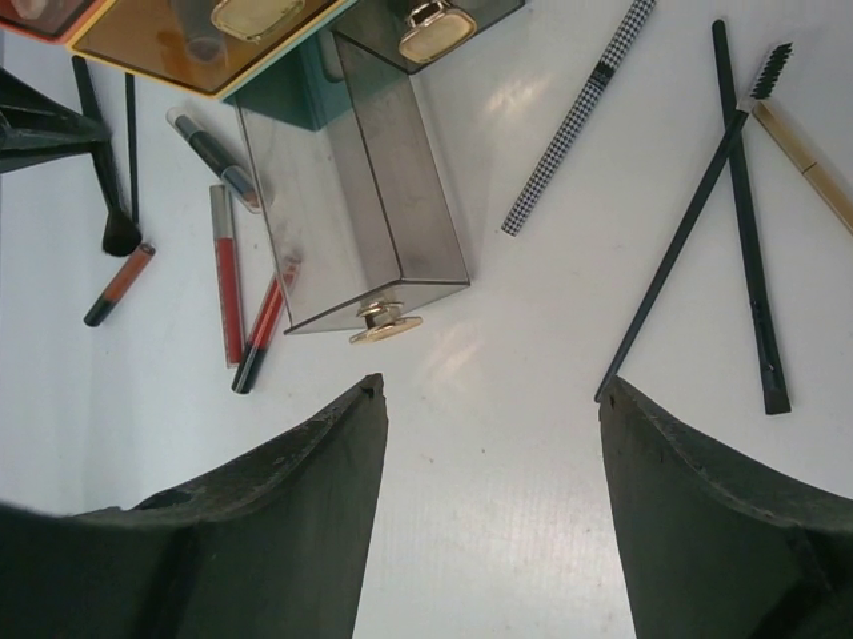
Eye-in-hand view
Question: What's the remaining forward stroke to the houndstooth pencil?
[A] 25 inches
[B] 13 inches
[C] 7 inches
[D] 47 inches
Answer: C

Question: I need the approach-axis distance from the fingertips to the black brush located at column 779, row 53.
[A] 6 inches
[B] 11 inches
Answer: A

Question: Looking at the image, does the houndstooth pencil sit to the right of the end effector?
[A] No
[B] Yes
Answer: B

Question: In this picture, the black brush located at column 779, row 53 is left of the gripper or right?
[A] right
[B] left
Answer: A

